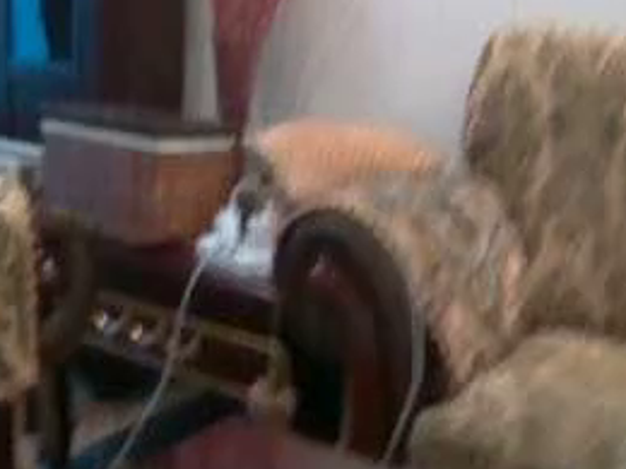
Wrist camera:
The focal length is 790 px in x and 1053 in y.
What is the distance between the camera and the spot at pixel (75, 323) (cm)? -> 131.7
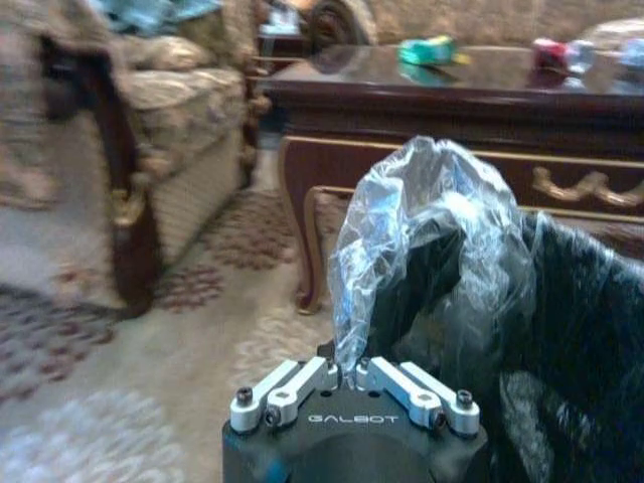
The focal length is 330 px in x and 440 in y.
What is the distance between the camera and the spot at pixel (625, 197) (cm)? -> 70.4
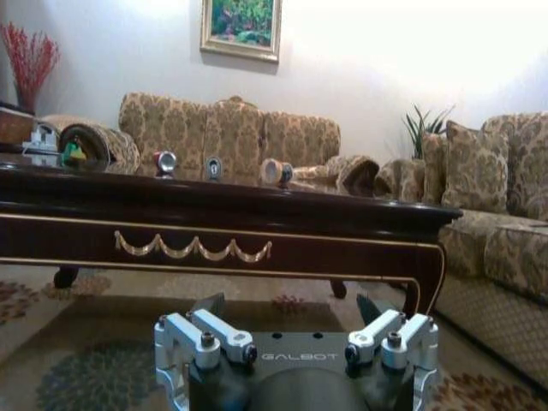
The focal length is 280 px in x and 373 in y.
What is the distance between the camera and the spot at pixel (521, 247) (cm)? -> 106.5
